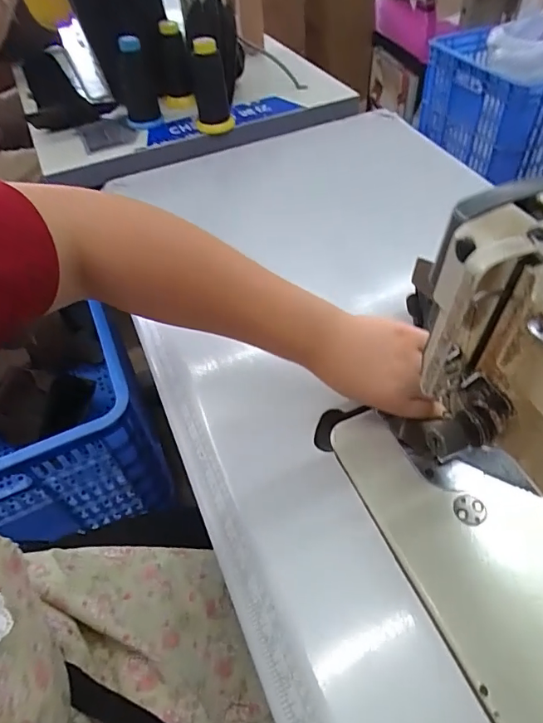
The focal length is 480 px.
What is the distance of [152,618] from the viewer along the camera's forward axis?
48.4cm

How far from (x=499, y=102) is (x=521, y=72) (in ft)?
0.800

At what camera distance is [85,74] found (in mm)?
973

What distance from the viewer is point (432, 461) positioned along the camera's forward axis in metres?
0.403

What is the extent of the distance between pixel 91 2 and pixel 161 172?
232 millimetres

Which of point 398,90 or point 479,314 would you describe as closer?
point 479,314

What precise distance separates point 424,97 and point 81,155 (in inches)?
39.10

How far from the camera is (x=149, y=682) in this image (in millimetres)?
435

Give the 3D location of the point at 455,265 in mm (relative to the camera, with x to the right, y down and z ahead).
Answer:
(100, -52, 258)

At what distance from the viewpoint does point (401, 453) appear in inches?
16.14

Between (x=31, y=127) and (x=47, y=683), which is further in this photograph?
(x=31, y=127)

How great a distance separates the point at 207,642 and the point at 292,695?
20.0cm

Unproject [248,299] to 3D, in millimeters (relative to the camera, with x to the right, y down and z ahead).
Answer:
(-17, -46, 354)

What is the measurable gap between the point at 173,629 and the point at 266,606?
7.51 inches

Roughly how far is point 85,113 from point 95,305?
14.26 inches

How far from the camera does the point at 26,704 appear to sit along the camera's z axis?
0.271m

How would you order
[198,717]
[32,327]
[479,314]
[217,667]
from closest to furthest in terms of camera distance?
[479,314]
[198,717]
[217,667]
[32,327]

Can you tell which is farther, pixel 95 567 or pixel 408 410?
pixel 95 567

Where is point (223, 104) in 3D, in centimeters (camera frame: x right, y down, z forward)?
(-7.5, -40.5, 74.9)

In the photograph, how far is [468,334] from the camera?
27.1 centimetres

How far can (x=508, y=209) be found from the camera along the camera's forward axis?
0.787 ft

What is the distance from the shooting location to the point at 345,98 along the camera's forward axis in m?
0.801

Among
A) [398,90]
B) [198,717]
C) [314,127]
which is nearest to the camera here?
[198,717]
